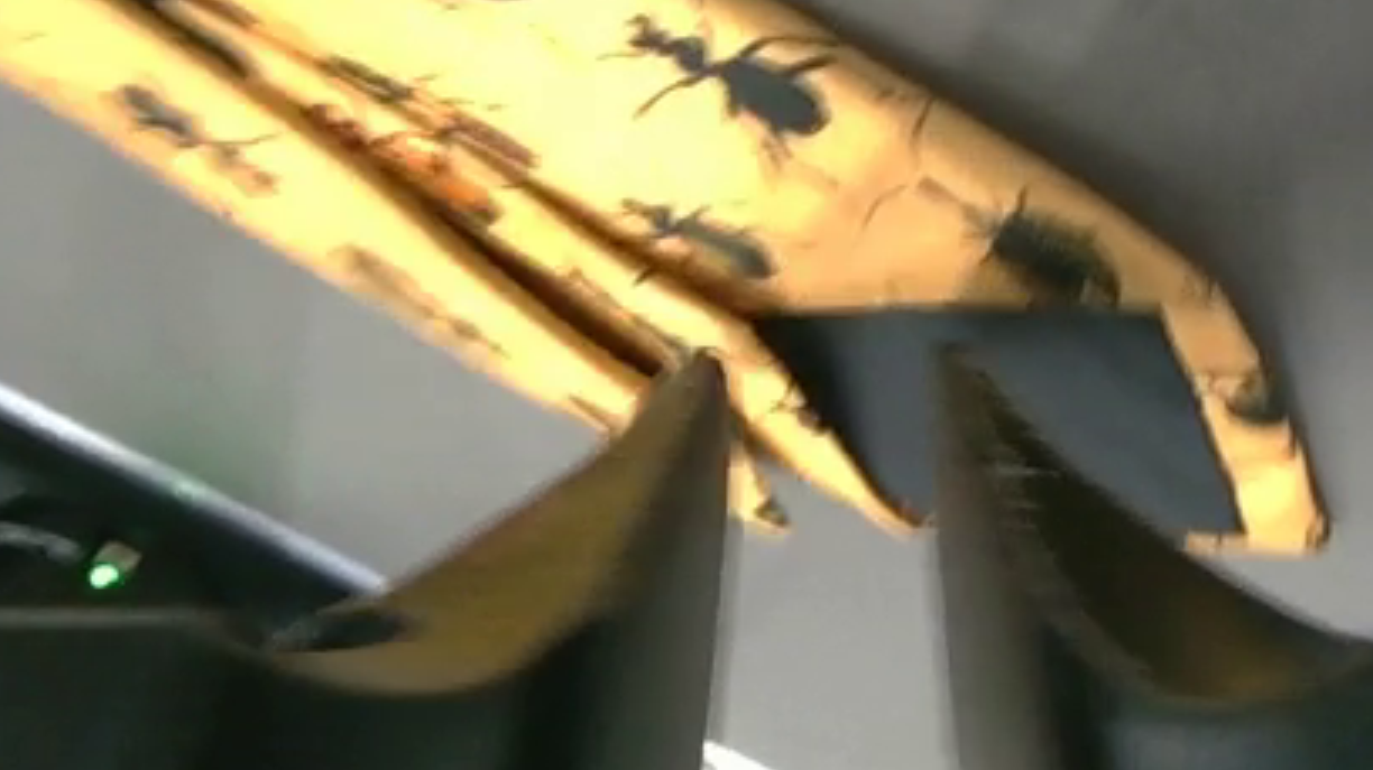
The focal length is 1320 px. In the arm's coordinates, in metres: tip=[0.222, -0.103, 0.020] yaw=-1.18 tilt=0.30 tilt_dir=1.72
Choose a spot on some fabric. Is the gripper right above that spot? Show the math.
Fabric: pixel (509, 119)
Where the gripper would land: (856, 311)
Offset right in the image ≈ -0.042 m
Offset up in the image ≈ 0.018 m
Image right, in the arm's axes = (cos(yaw), sin(yaw)) = (cos(-1.18), sin(-1.18)) = (0.381, -0.925)
Image up, in the arm's axes = (-sin(yaw), cos(yaw)) = (0.925, 0.381)
Move = offset right × image right + offset up × image up = -0.042 × (0.381, -0.925) + 0.018 × (0.925, 0.381) = (0.001, 0.046) m
Goal = tip + move = (0.222, -0.103) + (0.001, 0.046) = (0.223, -0.057) m
Distance to move = √(0.001² + 0.046²) = 0.046 m
Lined up (within 0.02 m)? 0.046 ≥ 0.02, so no
